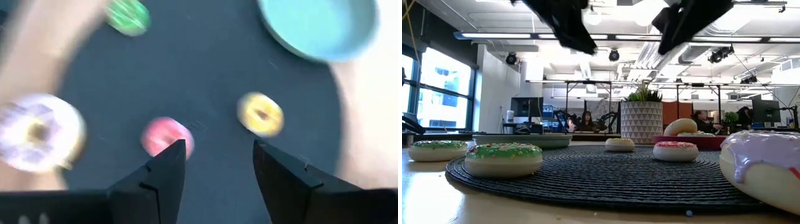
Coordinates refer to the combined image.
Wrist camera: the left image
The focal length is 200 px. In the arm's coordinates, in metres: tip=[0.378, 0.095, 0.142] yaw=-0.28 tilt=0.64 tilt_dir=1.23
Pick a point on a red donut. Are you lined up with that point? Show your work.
Red donut: at (163, 136)
Going straight down, the gripper lands at: (204, 159)
Gap right in the image ≈ -0.047 m
Gap up in the image ≈ 0.024 m
Image right, in the arm's axes = (cos(yaw), sin(yaw)) = (cos(-0.28), sin(-0.28)) = (0.961, -0.276)
Image up, in the arm's axes = (-sin(yaw), cos(yaw)) = (0.276, 0.961)
Move = gap right · image right + gap up · image up = -0.047 · (0.961, -0.276) + 0.024 · (0.276, 0.961) = (-0.039, 0.036) m
Target = tip + move = (0.378, 0.095) + (-0.039, 0.036) = (0.339, 0.131) m
Distance to move = √((-0.039)² + 0.036²) = 0.053 m
Lined up (within 0.02 m)? 0.053 ≥ 0.02, so no
